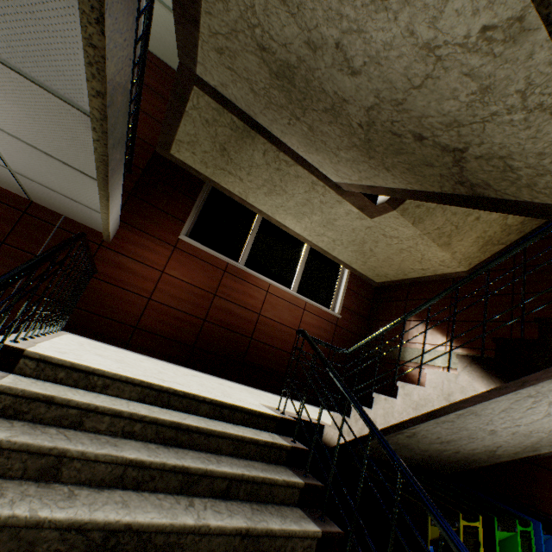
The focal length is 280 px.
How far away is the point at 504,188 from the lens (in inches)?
70.6

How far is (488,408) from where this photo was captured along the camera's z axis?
249cm

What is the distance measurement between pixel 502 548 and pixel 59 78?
5.08 meters

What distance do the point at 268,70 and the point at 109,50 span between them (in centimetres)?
127

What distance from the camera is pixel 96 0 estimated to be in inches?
41.3

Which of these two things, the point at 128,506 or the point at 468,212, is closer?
the point at 128,506

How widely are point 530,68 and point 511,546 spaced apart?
3.78m

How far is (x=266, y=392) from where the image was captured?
5.18 m

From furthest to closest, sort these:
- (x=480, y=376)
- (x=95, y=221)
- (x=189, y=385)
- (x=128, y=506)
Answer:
1. (x=95, y=221)
2. (x=189, y=385)
3. (x=480, y=376)
4. (x=128, y=506)

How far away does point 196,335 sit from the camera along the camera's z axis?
4.90 m

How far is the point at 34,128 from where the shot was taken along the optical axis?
2.17 metres

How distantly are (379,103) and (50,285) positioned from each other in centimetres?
273

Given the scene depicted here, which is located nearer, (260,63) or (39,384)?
(39,384)

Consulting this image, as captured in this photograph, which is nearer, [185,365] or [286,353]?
[185,365]

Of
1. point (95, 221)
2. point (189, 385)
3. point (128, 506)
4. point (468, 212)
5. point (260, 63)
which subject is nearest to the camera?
point (128, 506)

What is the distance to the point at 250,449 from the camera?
2.40 meters

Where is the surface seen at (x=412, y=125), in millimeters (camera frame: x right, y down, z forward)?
(862, -949, 1740)

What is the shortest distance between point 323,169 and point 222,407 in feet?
10.6

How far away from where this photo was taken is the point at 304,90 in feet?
6.95

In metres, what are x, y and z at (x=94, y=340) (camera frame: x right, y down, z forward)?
(-2.72, 0.96, 4.13)

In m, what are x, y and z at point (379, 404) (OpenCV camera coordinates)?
(1.10, 1.36, 2.93)

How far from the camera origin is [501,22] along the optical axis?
3.22ft

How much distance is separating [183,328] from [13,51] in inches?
155
